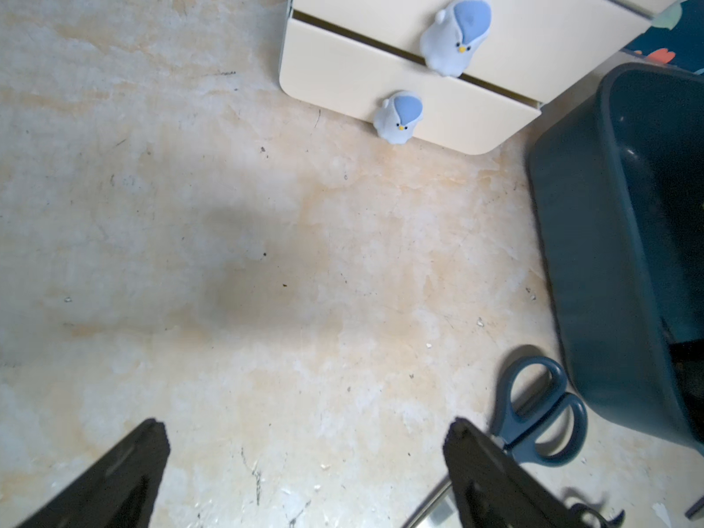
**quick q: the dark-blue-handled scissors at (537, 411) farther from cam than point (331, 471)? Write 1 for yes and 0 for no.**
1

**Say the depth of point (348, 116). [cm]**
22.6 centimetres

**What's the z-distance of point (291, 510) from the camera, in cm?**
16.1 centimetres

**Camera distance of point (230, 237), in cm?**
17.8 centimetres

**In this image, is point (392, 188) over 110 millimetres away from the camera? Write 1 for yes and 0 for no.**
1

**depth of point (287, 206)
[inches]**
7.7 inches

